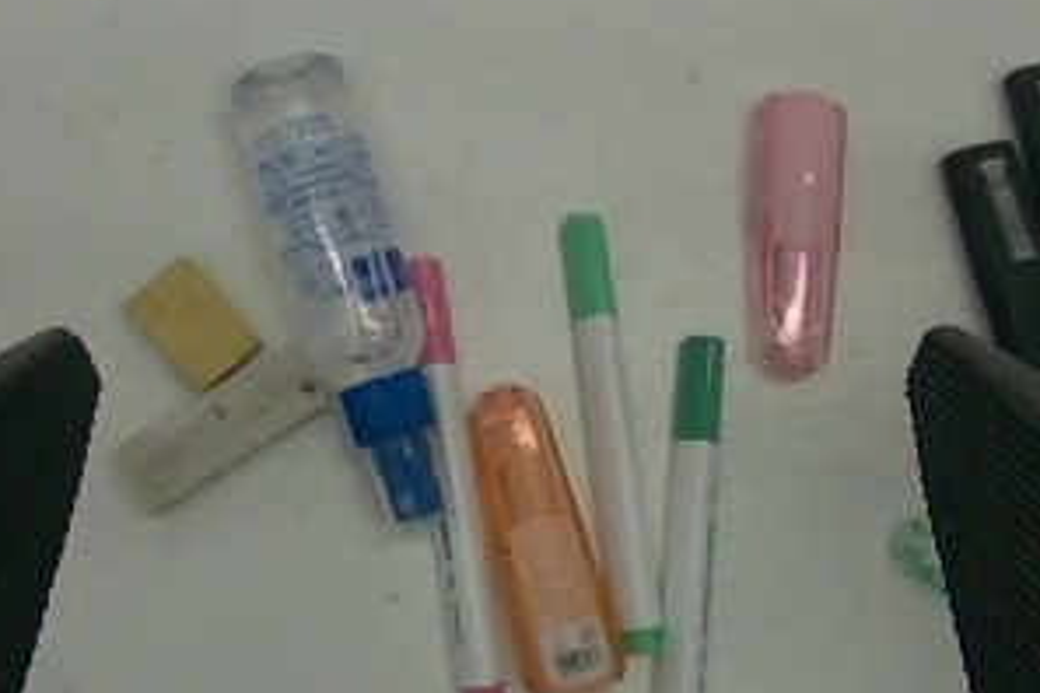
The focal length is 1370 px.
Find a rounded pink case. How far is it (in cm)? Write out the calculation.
Pixel: (793, 232)
Endpoints: (785, 380), (800, 93)
Size in the image = √((800 - 785)² + (380 - 93)²) = 287 px
Physical size ≈ 8.5 cm
Depth = focal length · physical size / size in the image = 1370 · 8.5 / 287 = 40.6 cm
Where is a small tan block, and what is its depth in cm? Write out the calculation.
Pixel: (190, 320)
Endpoints: (151, 277), (233, 373)
Size in the image = √((233 - 151)² + (373 - 277)²) = 126 px
Physical size ≈ 3.4 cm
Depth = focal length · physical size / size in the image = 1370 · 3.4 / 126 = 37.0 cm
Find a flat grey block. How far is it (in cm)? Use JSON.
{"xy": [218, 425], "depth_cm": 36.0}
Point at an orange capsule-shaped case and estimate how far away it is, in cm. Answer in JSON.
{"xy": [548, 547], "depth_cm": 36.5}
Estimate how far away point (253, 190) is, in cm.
38.9
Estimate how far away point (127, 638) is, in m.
0.353
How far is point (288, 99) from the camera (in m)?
0.367
